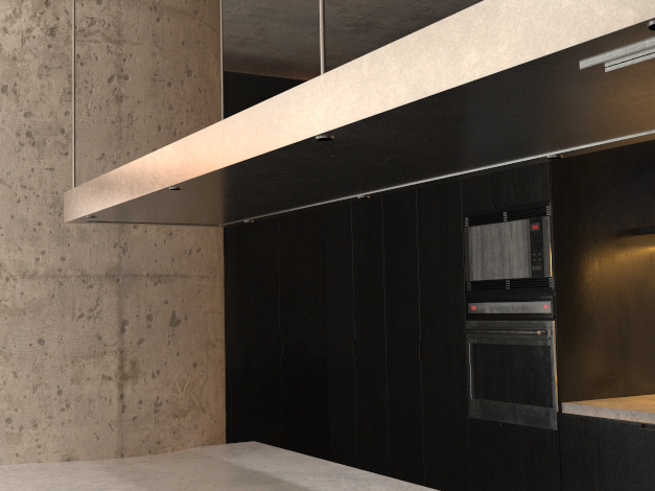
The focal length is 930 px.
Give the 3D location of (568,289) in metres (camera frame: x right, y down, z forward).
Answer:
(1.19, 0.22, 4.59)

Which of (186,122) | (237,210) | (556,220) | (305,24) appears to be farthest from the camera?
(305,24)

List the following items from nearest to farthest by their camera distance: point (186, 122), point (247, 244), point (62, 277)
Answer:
point (62, 277), point (186, 122), point (247, 244)

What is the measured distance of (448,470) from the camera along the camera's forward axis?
17.1 ft

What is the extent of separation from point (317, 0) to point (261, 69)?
154 centimetres

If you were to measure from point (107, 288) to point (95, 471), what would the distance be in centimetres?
60

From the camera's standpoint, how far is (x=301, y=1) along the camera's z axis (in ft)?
17.2

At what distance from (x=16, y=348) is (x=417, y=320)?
9.63 feet

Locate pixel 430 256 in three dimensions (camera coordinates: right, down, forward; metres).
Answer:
(0.60, 0.06, 5.39)

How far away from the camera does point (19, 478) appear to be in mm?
2694

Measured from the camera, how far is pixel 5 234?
3.04 meters

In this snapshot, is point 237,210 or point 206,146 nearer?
point 206,146

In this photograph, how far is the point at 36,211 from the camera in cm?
304

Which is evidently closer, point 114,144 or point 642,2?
point 642,2

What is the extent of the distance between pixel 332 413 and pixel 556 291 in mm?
2271

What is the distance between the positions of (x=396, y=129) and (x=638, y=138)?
0.42 m

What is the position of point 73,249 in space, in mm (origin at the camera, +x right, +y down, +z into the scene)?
(-838, 12, 3037)

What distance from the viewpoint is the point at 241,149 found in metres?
1.67

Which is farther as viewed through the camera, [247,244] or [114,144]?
[247,244]

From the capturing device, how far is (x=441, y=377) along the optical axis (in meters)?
5.29

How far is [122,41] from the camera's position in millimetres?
3143

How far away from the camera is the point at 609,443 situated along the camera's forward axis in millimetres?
4219

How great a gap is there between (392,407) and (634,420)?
1858 millimetres
